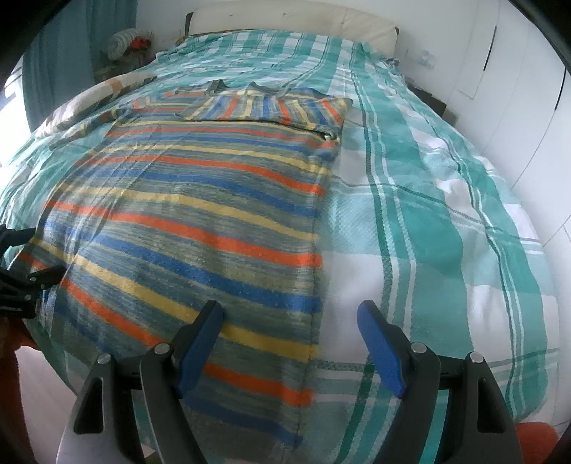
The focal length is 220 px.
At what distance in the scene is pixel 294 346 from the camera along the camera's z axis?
0.119 m

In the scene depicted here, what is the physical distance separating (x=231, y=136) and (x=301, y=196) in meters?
0.124

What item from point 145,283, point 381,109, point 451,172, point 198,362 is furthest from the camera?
point 381,109

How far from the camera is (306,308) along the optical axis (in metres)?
0.131

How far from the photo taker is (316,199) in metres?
0.181

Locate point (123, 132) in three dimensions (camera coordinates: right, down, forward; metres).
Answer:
(-0.260, -0.179, 0.240)

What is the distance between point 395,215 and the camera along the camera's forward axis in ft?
0.603

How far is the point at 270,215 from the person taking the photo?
16.2 cm

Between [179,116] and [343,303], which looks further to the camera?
[179,116]

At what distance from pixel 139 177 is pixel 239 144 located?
0.113 metres

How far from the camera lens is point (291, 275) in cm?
14.0

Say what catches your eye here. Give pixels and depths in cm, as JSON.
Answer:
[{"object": "striped shirt", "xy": [271, 107], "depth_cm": 29.0}]

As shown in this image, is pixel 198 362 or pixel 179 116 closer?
pixel 198 362

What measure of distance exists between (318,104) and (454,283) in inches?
12.96

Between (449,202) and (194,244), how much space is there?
0.914 ft

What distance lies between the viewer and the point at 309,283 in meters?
0.139

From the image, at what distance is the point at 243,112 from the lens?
27.4cm

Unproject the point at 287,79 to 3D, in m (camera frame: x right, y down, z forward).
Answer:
(-0.001, -0.448, 0.470)
